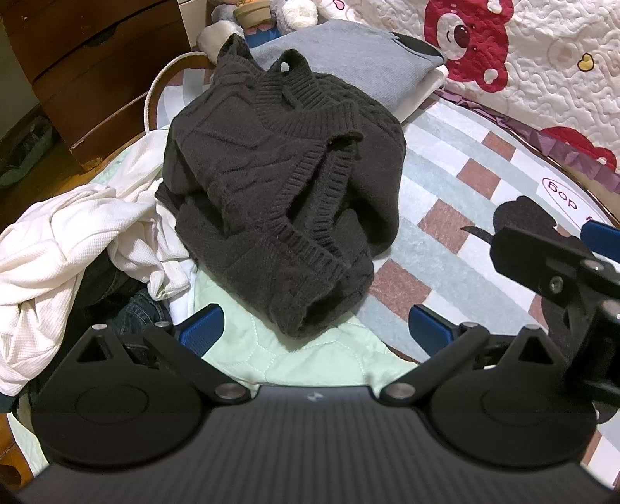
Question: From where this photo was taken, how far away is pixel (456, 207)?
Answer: Close to 395 millimeters.

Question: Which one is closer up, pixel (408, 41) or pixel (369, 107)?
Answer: The closer one is pixel (369, 107).

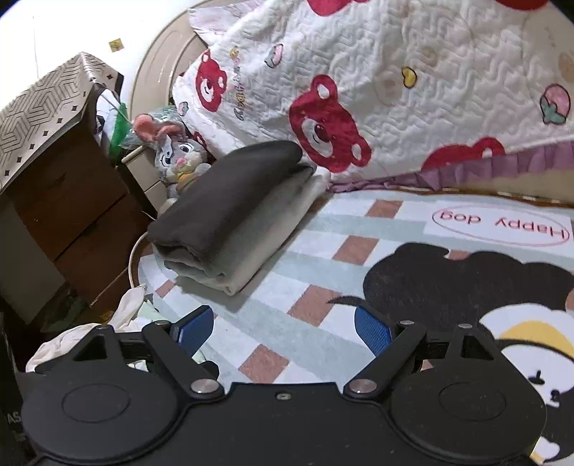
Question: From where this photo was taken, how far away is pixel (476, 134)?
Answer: Close to 356 millimeters.

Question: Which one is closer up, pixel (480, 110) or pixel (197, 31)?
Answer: The closer one is pixel (480, 110).

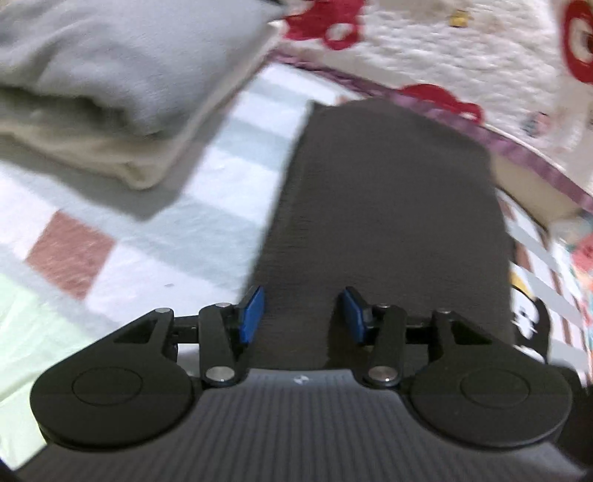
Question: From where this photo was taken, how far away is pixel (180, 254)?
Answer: Close to 187 millimeters.

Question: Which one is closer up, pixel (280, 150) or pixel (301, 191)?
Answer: The closer one is pixel (301, 191).

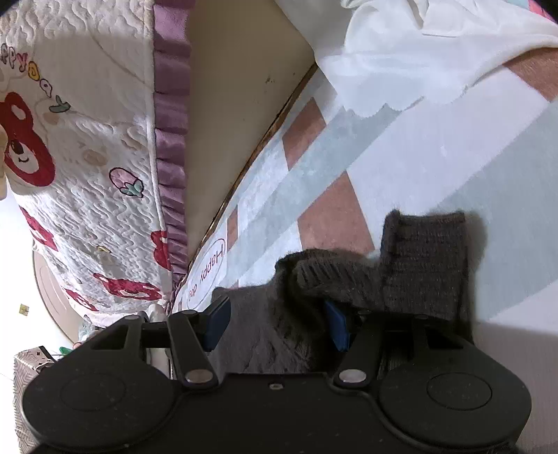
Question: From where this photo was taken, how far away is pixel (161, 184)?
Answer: Close to 398 millimeters.

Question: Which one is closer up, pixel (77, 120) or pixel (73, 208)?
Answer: The closer one is pixel (77, 120).

